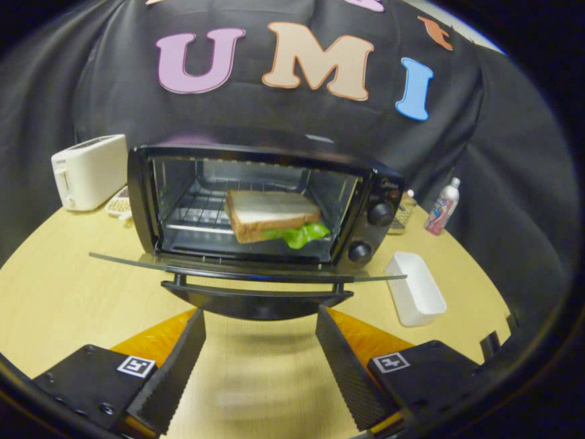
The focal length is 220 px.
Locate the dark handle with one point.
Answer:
[254,297]

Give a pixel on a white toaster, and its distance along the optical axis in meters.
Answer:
(89, 171), 0.295 meters

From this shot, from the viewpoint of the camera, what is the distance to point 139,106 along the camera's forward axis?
1.700ft

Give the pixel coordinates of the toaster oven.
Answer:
(265, 206)

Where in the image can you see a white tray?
(414, 289)

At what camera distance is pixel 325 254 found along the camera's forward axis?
1.003ft

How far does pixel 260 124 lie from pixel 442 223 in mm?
660

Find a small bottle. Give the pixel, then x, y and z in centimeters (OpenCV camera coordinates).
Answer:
[443, 207], at (44.0, -4.4, 52.9)

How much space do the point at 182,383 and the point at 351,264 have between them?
0.891ft

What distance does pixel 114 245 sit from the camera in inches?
10.76

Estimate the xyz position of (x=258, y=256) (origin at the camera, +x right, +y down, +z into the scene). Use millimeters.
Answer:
(-45, 57, 287)

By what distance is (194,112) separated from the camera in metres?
0.581

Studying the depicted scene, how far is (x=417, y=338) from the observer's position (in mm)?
237

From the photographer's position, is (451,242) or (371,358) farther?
(451,242)

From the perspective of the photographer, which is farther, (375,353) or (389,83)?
(389,83)

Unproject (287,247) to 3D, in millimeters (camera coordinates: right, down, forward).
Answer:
(-6, 45, 309)

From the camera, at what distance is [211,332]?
20.4 cm

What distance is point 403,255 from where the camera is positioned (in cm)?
35.8

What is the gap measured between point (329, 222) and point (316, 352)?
199mm

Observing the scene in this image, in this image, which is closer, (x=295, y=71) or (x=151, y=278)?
(x=151, y=278)

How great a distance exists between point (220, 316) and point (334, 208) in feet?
0.723

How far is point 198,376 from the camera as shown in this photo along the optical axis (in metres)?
0.152
